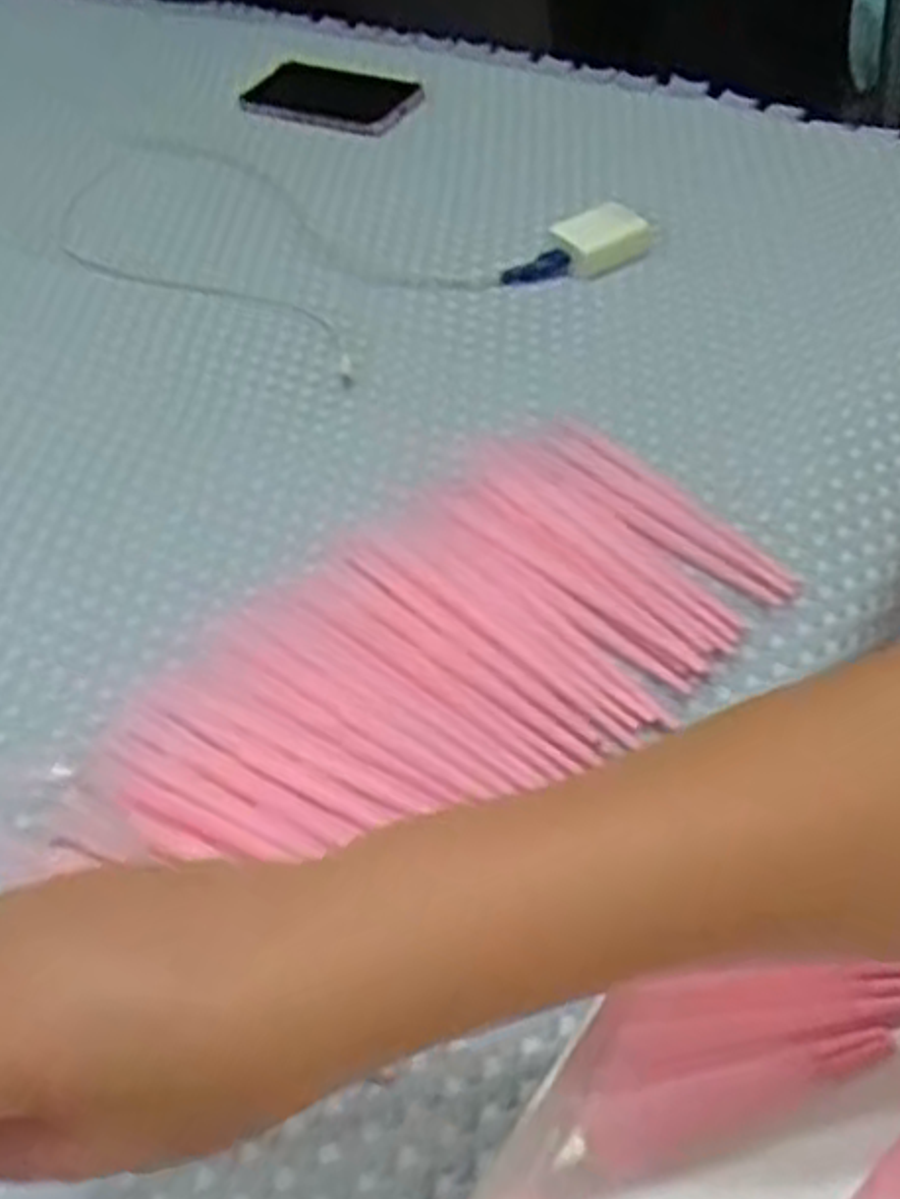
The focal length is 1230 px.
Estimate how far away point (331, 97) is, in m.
1.030
